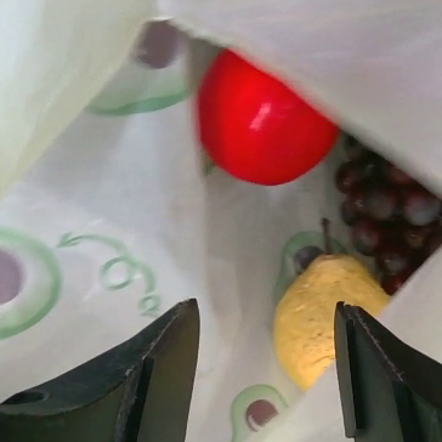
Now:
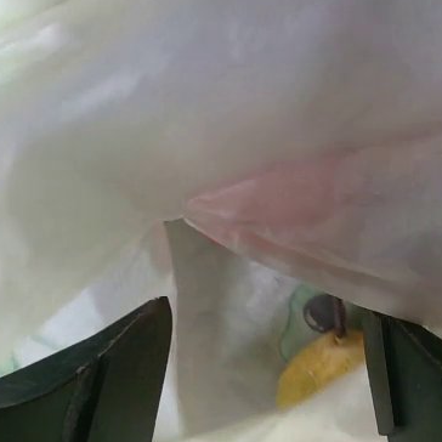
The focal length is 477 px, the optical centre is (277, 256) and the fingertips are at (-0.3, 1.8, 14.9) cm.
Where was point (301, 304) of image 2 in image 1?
[292, 254]
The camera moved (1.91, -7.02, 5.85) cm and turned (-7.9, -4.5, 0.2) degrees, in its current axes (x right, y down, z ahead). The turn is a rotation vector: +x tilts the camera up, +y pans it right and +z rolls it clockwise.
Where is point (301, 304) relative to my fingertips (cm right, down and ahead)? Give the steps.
Same point in image 1: (292, 254)
Lens distortion: small
With the camera's turn undone = (292, 254) rotated by (7.9, 4.5, -0.2) degrees = (330, 187)
Parallax in y = 187 − 304 = -117 px
Pixels from centre = 187 − 256 = -69 px
Depth = (focal length × move down − pixels from centre × move ahead) / parallax = (477 × (-7.02) − (-69) × 5.85) / (-117) = (-3348.54 − (-403.65)) / (-117) = -2944.89 / (-117) = 25.2 cm
Right of the camera = (x − centre x) × depth / focal length = (301 − 277) × 25.2 / 477 = 1.3 cm
Down from the camera = (y − centre y) × depth / focal length = (304 − 256) × 25.2 / 477 = 2.5 cm
Offset = (right, down, depth) − fingertips = (1.3, 2.5, 25.2) − (-0.3, 1.8, 14.9) = (1.6, 0.7, 10.3) cm
Between the fingers? no
